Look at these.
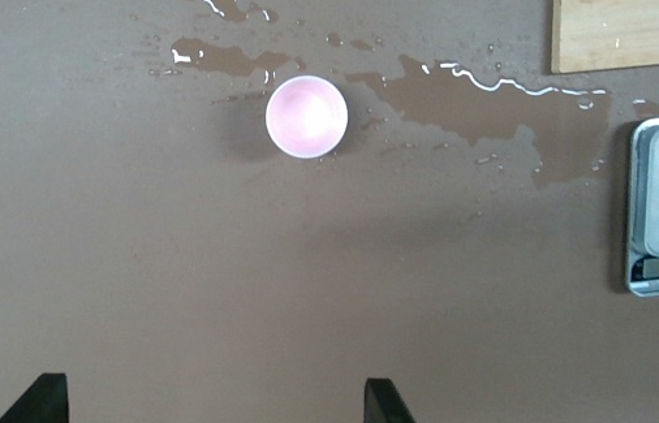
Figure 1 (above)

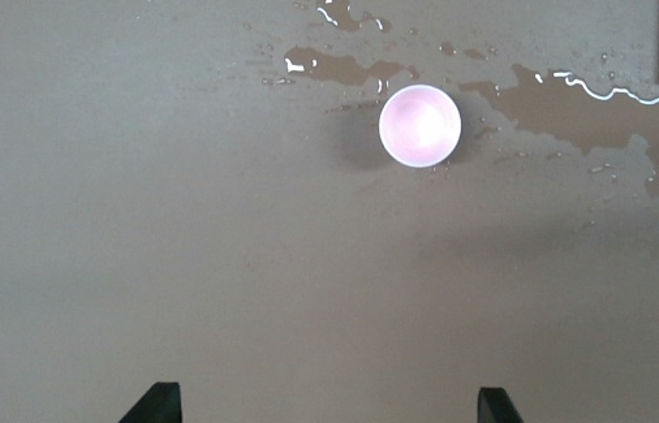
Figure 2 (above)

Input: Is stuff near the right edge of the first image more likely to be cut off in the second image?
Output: yes
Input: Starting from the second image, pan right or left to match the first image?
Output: right
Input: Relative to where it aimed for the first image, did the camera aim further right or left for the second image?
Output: left
